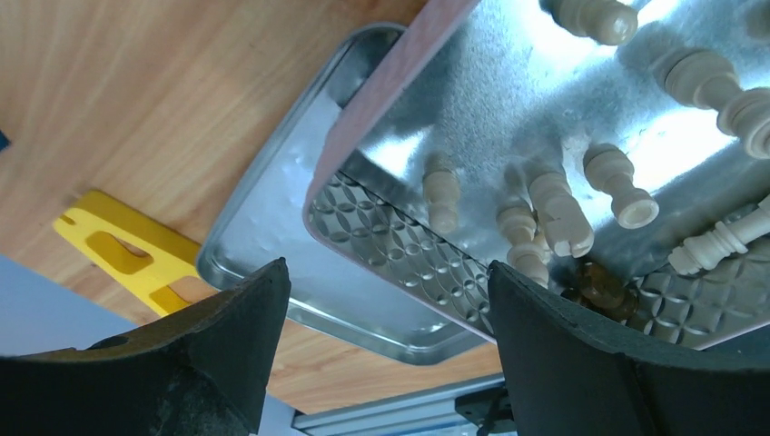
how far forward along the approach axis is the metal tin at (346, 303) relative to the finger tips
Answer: 4.7 cm
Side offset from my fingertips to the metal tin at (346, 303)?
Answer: 3.0 cm left
